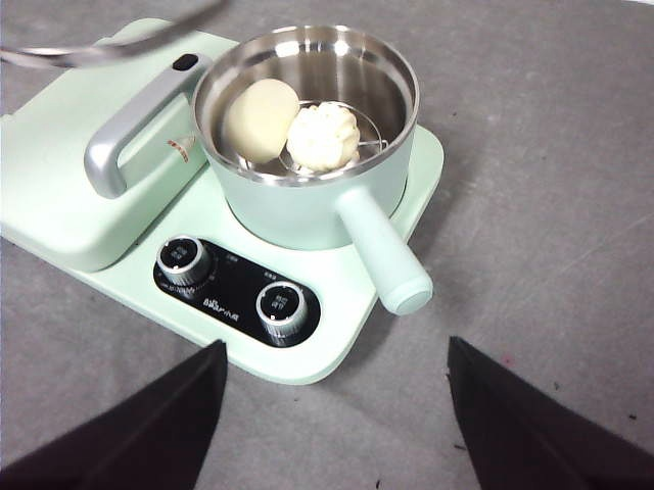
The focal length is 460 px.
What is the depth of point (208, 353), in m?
0.11
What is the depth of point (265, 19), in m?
0.61
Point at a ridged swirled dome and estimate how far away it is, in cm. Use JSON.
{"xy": [324, 136], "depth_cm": 33.2}
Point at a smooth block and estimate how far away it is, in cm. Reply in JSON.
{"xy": [261, 119], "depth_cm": 33.6}
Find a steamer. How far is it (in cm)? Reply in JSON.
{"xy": [308, 199], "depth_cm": 29.5}
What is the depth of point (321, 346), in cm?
30.8
